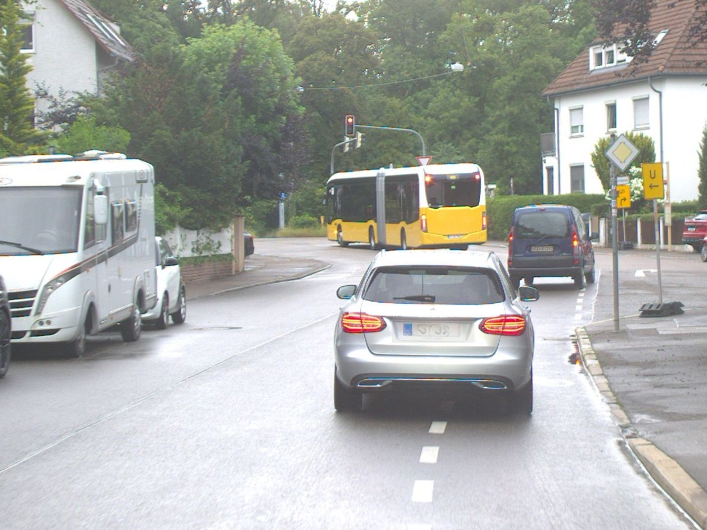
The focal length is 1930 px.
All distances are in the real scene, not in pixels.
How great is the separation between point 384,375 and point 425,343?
16.9 inches

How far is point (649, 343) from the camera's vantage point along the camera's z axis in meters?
26.1

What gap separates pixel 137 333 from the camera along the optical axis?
97.2ft

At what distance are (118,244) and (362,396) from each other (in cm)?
942

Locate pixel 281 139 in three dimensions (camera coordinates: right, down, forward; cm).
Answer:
(-213, -368, 5705)

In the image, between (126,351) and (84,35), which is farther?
(84,35)

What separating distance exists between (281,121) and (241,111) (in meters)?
3.93

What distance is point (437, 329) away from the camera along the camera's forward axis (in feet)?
52.4

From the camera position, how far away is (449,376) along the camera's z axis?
1584cm

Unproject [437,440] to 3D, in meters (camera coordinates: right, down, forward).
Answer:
(0.68, 1.42, 15.62)

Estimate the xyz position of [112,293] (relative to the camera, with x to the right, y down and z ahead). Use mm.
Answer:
(-3120, 366, 24920)

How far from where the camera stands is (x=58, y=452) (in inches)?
553

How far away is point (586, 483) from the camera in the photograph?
12639 millimetres

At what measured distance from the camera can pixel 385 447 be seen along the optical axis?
15528 mm

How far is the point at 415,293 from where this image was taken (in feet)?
53.4

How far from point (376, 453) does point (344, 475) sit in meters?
1.30

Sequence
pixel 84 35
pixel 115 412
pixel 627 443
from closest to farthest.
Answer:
pixel 627 443, pixel 115 412, pixel 84 35

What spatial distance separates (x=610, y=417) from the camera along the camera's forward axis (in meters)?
16.8

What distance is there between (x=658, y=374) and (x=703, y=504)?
10568 millimetres

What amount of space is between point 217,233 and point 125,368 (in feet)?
104

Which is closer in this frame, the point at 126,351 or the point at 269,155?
the point at 126,351

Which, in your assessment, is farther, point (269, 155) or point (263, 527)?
point (269, 155)

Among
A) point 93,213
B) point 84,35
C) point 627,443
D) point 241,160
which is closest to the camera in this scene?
point 627,443
